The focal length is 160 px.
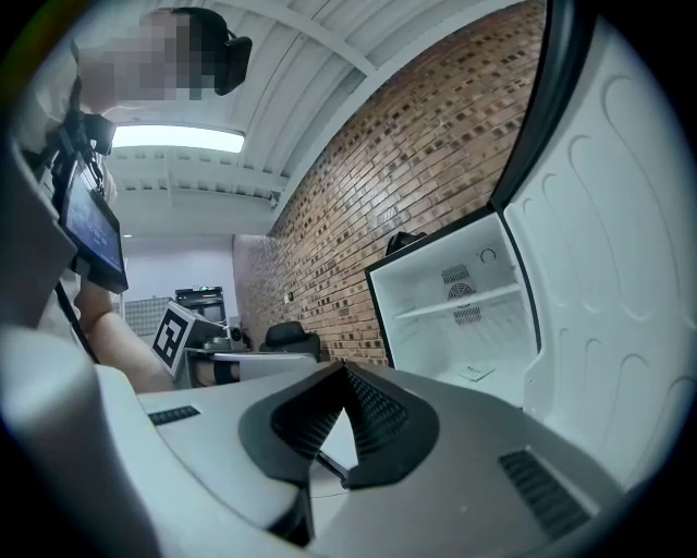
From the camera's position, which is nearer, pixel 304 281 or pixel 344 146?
pixel 344 146

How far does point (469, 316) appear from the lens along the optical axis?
447mm

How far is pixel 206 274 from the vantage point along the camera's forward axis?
475.0 cm

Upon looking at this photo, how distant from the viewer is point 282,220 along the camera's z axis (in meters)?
1.837

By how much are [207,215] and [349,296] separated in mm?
2003

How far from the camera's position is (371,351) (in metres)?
0.956

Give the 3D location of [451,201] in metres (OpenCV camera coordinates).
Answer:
(0.436, -0.323, 0.577)

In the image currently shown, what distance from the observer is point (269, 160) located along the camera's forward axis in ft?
5.032

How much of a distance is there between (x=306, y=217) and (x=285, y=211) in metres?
0.523

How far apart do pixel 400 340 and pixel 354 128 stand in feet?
4.367

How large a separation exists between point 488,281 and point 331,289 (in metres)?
0.970

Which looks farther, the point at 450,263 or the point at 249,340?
the point at 249,340

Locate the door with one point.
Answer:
(610, 273)

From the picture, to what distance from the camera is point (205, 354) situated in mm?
127

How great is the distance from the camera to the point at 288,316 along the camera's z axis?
1.868 meters

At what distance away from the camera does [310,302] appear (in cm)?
144.1

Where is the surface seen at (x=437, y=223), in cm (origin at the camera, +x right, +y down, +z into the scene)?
(39.1, -23.6, 63.5)
